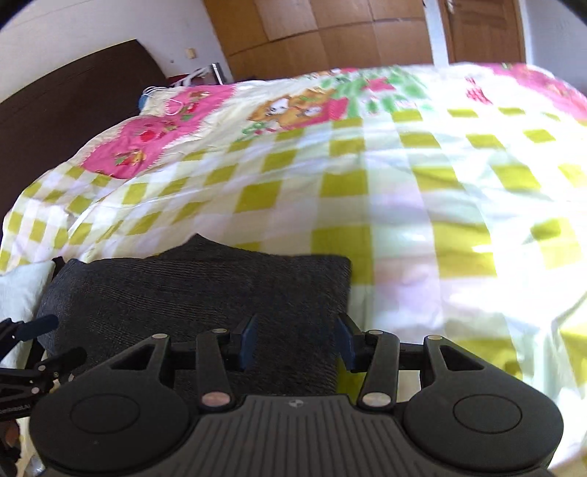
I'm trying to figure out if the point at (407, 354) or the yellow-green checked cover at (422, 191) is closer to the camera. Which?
The point at (407, 354)
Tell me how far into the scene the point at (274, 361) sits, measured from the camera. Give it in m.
0.154m
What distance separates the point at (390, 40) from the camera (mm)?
1484mm
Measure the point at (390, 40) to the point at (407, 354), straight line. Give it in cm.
224.9cm
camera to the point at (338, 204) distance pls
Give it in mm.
279mm
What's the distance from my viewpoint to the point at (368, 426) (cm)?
4.7cm
